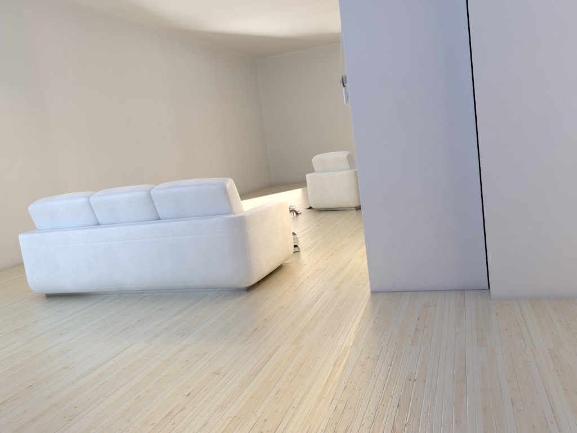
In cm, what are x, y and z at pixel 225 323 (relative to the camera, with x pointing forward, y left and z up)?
(302, 38, -65)

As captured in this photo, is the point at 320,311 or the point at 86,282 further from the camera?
the point at 86,282

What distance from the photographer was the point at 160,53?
953 centimetres

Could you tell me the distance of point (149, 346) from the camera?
2.80 metres

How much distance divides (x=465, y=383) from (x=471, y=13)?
1864 mm

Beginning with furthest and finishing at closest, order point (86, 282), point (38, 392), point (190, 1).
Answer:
point (190, 1) → point (86, 282) → point (38, 392)

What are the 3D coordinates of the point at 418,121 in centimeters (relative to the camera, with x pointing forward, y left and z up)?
(298, -78, 57)

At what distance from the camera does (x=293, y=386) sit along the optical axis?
2106 mm

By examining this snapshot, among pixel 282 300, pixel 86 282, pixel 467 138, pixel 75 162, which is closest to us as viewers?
pixel 467 138

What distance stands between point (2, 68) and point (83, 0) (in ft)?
6.55

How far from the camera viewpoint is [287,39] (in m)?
12.0

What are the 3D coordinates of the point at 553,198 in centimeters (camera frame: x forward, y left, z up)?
(264, -140, 10)

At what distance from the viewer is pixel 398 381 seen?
203 centimetres

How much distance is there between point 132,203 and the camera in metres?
3.84

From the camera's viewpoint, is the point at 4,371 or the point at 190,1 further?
the point at 190,1

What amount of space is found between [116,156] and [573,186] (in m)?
7.02

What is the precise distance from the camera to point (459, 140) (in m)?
2.93

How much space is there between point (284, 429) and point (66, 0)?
7518 millimetres

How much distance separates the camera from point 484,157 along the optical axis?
2.72 m

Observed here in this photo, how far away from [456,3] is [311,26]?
8.82 metres

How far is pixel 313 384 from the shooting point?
6.91 ft

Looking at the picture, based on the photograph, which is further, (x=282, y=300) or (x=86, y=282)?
(x=86, y=282)

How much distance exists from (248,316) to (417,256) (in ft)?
3.66
